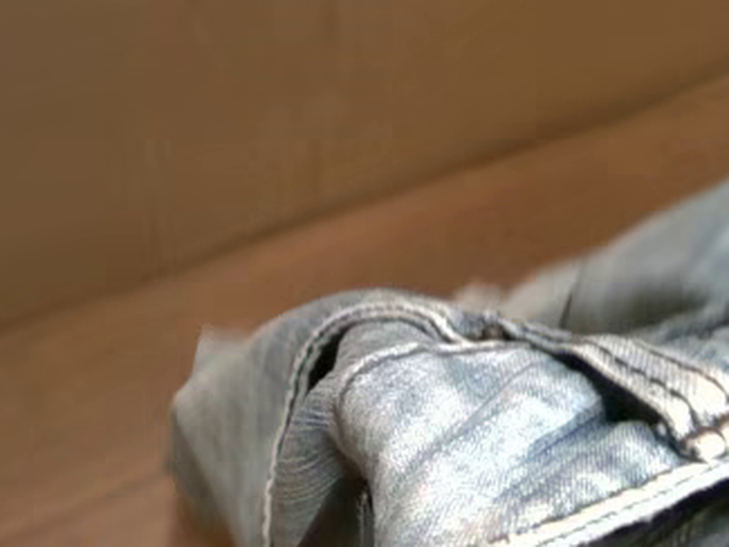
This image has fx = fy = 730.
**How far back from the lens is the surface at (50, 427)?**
It's about 520 mm away.

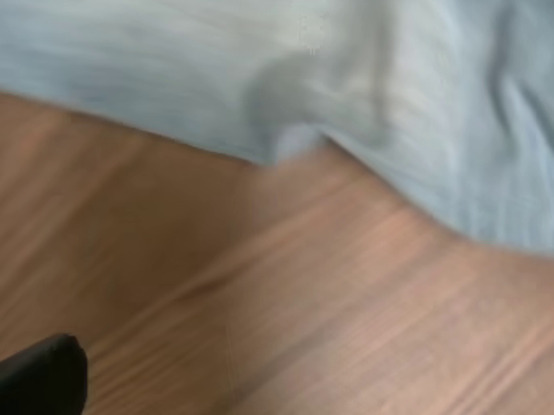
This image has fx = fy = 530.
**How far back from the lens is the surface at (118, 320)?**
It's about 316 mm away.

